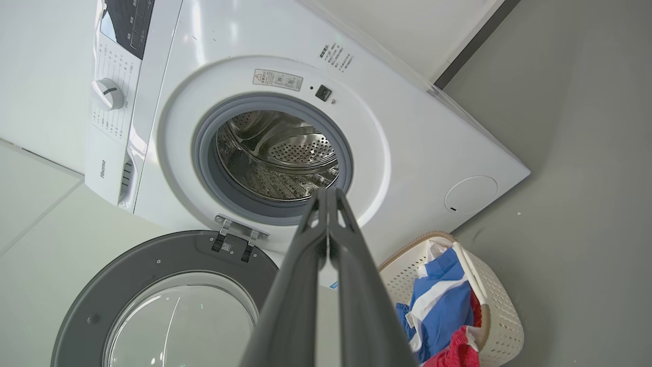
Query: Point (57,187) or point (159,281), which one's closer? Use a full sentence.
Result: Measured from the camera, the closer of point (159,281) and point (57,187) is point (159,281).
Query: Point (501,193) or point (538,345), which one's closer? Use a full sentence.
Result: Measured from the camera, the closer of point (538,345) and point (501,193) is point (538,345).
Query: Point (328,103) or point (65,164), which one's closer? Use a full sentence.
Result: Measured from the camera, the closer of point (65,164) and point (328,103) is point (328,103).
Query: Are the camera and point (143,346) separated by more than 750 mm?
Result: nope
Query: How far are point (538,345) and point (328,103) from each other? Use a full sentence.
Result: The estimated distance from point (328,103) to point (538,345) is 549 mm.
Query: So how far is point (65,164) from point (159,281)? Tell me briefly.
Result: Straight-line distance, point (65,164) to point (159,281): 1345 mm.
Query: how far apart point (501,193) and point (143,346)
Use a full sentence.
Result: Going straight from point (501,193) to point (143,346) covers 795 mm.
